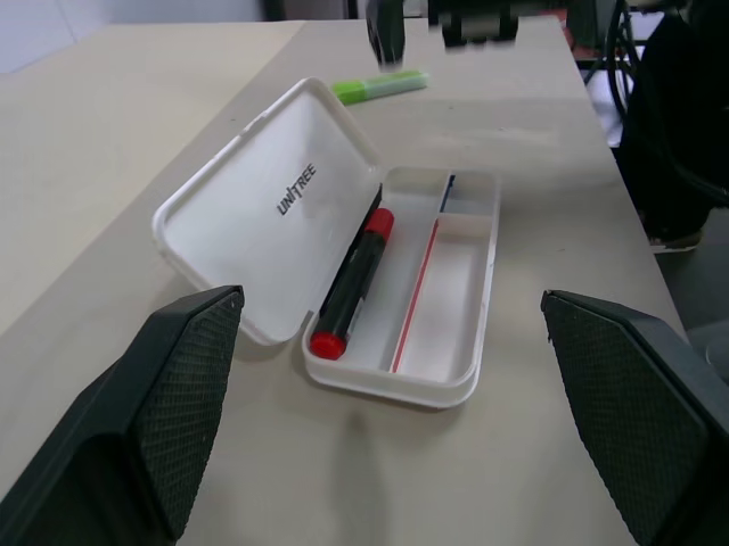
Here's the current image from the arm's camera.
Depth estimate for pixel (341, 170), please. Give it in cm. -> 28
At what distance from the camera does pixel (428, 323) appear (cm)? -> 23
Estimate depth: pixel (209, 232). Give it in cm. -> 19
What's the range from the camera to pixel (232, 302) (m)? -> 0.10
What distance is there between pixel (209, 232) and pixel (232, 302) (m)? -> 0.11
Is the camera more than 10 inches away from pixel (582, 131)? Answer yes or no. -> Yes
